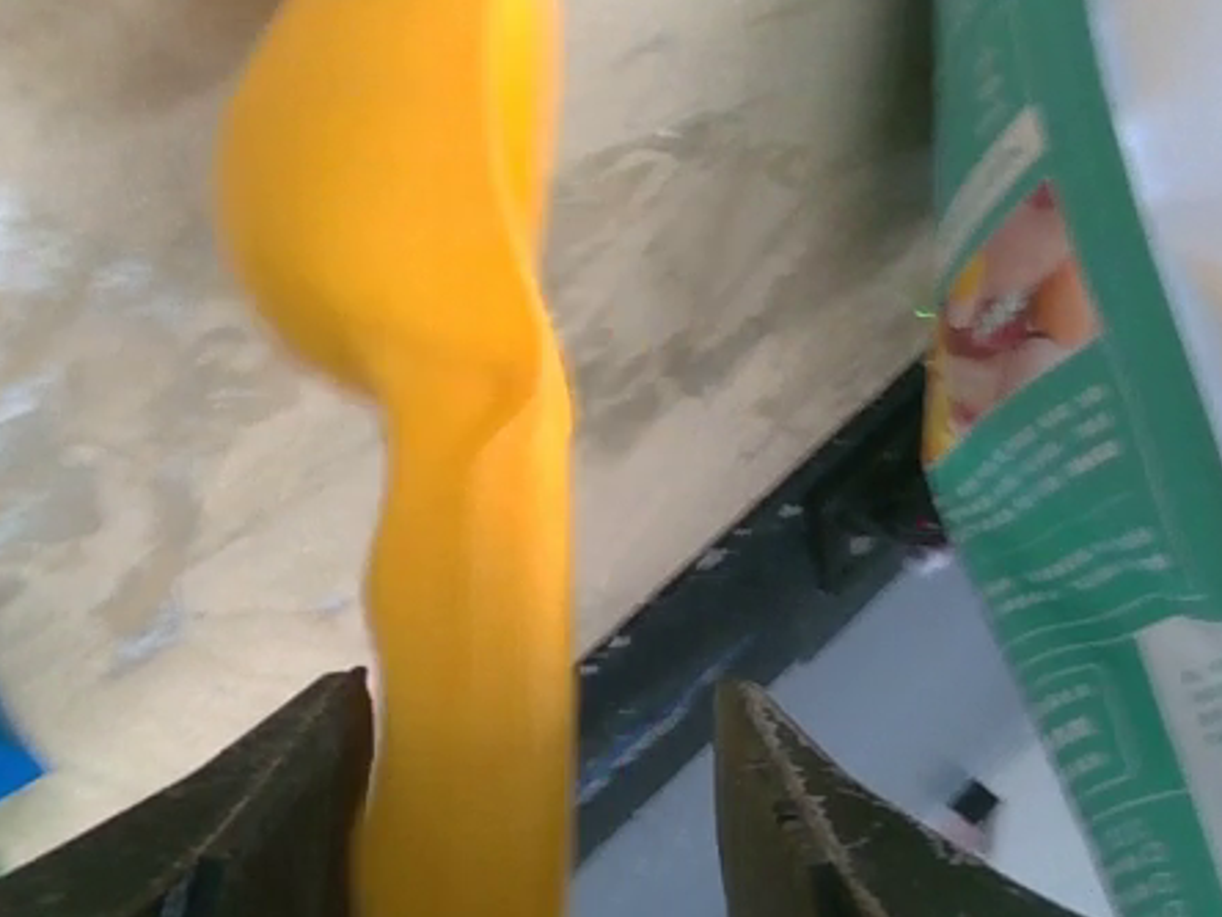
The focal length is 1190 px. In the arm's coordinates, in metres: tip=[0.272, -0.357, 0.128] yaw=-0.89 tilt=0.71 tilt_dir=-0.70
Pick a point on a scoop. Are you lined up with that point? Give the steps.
Scoop: at (386, 133)
Where the gripper would land if lowered vertically: (142, 309)
Offset right in the picture: about 0.015 m
Offset up in the picture: about 0.052 m
Picture right, in the arm's axes = (cos(yaw), sin(yaw)) = (cos(-0.89), sin(-0.89)) = (0.629, -0.777)
Picture up, in the arm's axes = (-sin(yaw), cos(yaw)) = (0.777, 0.629)
Move = offset right * picture right + offset up * picture up = 0.015 * (0.629, -0.777) + 0.052 * (0.777, 0.629) = (0.050, 0.021) m
New position = tip + move = (0.272, -0.357) + (0.050, 0.021) = (0.322, -0.336) m
Distance to move = sqrt(0.050^2 + 0.021^2) = 0.054 m
Lined up (within 0.02 m)? 0.054 >= 0.02, so no
